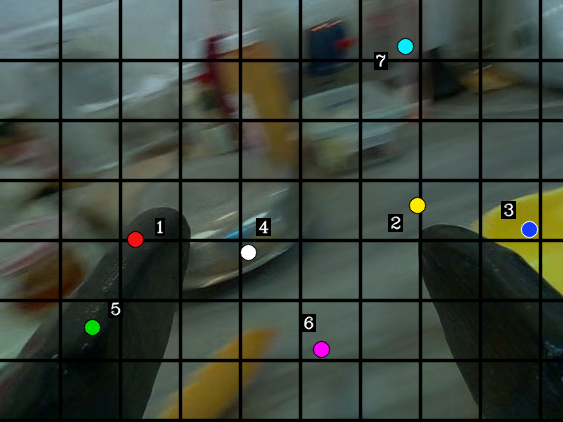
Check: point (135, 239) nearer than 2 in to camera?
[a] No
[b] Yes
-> a
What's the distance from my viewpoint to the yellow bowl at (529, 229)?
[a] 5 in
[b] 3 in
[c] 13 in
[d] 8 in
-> d
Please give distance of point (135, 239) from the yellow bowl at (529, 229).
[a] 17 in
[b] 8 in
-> b
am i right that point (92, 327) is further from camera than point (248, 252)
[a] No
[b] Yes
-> a
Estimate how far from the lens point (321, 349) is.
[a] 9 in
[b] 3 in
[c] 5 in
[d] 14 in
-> a
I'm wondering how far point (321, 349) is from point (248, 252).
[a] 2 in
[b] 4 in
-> b
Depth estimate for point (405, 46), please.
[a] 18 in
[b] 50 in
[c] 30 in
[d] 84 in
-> a
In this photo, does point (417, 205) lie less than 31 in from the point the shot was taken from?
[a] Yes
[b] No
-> a
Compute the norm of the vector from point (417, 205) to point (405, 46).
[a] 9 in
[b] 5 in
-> a
